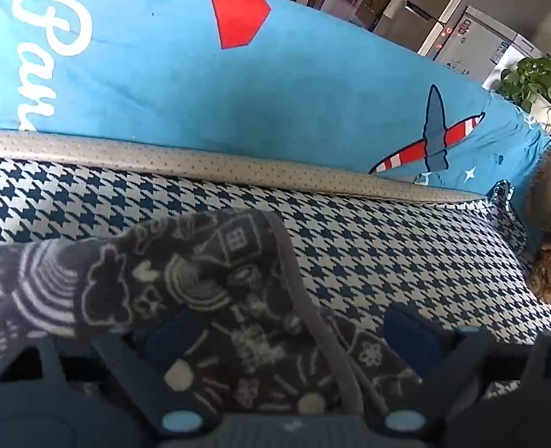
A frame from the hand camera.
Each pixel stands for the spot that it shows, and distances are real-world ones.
distance from the point at (268, 24) to the point at (456, 210): 16 inches.
depth to the point at (501, 179): 22 inches.
spatial distance the point at (214, 72) to the point at (219, 162): 3 inches.
